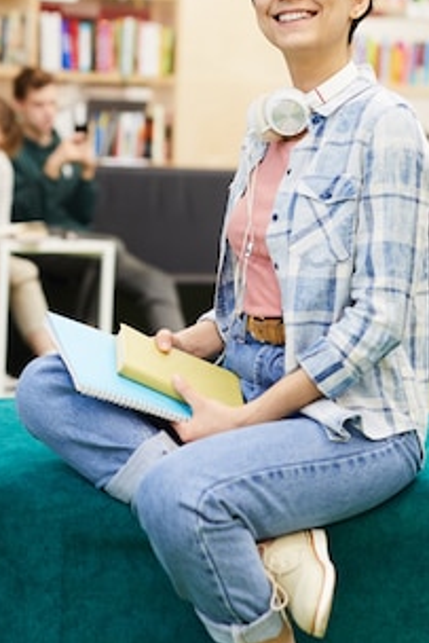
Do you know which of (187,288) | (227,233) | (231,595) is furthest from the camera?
(187,288)

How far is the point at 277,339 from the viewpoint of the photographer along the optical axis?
2.24 m

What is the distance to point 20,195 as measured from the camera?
6.02 metres

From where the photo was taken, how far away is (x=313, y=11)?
221 cm

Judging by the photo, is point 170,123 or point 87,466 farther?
point 170,123

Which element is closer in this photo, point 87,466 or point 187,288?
point 87,466

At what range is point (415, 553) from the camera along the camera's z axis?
2182mm

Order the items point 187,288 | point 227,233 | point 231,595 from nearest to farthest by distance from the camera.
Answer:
point 231,595
point 227,233
point 187,288

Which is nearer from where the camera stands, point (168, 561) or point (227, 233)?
point (168, 561)

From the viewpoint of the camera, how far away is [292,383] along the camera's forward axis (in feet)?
6.87

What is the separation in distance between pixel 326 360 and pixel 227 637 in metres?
0.38

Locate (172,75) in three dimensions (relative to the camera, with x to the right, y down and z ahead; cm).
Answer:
(-21, -121, 759)

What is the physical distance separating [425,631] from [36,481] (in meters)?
0.58

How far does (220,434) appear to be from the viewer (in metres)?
2.08

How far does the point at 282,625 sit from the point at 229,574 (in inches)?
4.4

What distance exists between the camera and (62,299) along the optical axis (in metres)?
6.26

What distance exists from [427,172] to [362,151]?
0.09 m

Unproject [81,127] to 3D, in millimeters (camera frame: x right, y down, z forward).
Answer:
(-543, -789, 6293)

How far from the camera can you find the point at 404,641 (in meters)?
2.19

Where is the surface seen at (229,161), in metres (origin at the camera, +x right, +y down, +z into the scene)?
(0.07, -0.78, 7.61)

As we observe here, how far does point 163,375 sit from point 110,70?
18.1ft

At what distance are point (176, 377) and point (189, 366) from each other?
85 mm

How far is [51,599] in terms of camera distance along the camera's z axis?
7.01ft
